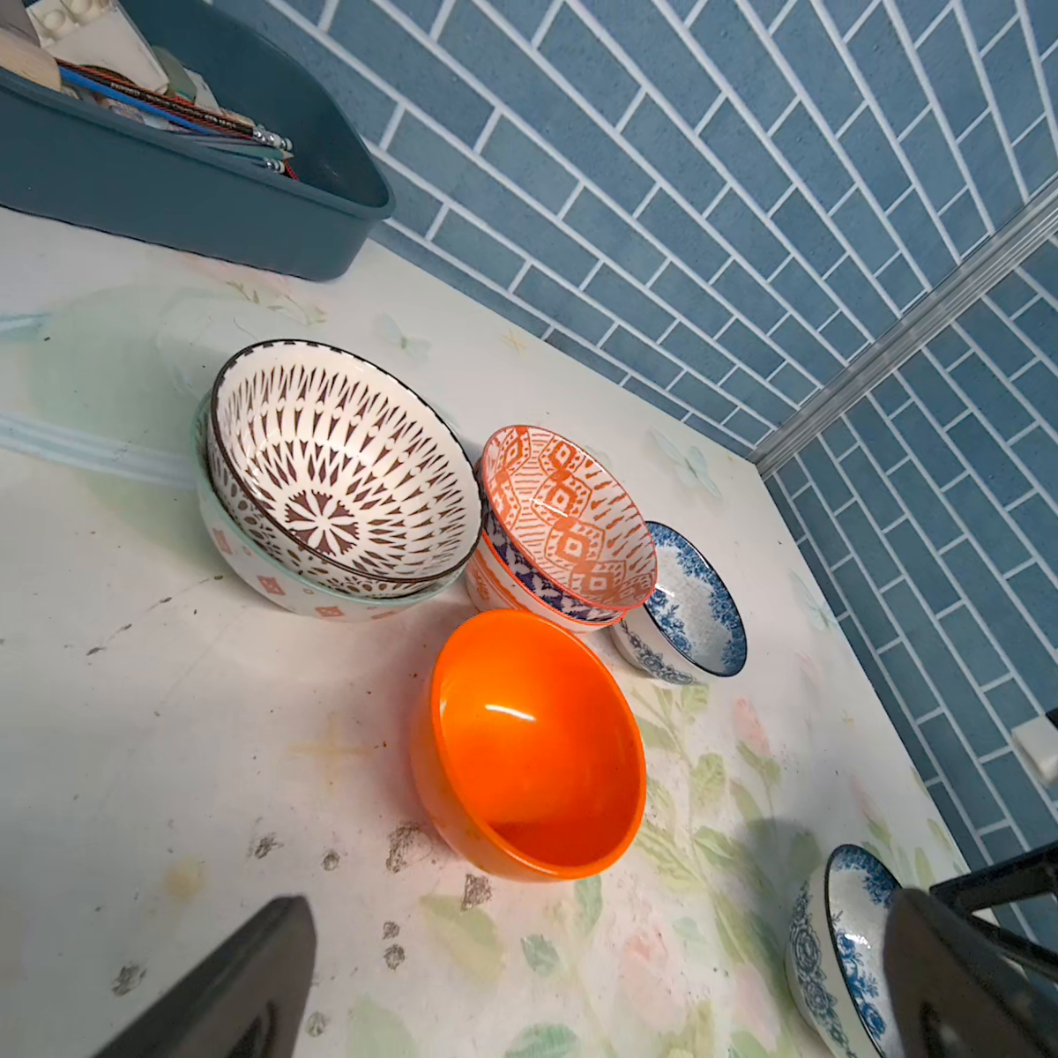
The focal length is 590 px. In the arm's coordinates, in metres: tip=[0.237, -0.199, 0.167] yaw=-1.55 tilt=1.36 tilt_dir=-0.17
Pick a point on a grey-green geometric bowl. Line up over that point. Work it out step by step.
Grey-green geometric bowl: at (281, 585)
Going straight down, the gripper lands: below the picture
Gap right in the picture ≈ -0.053 m
Gap up in the picture ≈ 0.123 m
Picture right, in the arm's axes = (cos(yaw), sin(yaw)) = (cos(-1.55), sin(-1.55)) = (0.021, -1.000)
Picture up, in the arm's axes = (-sin(yaw), cos(yaw)) = (1.000, 0.021)
Move = gap right × picture right + gap up × picture up = -0.053 × (0.021, -1.000) + 0.123 × (1.000, 0.021) = (0.122, 0.056) m
New position = tip + move = (0.237, -0.199) + (0.122, 0.056) = (0.359, -0.143) m
Distance to move = √(0.122² + 0.056²) = 0.134 m
Lined up already (within 0.02 m)? 0.134 ≥ 0.02, so no
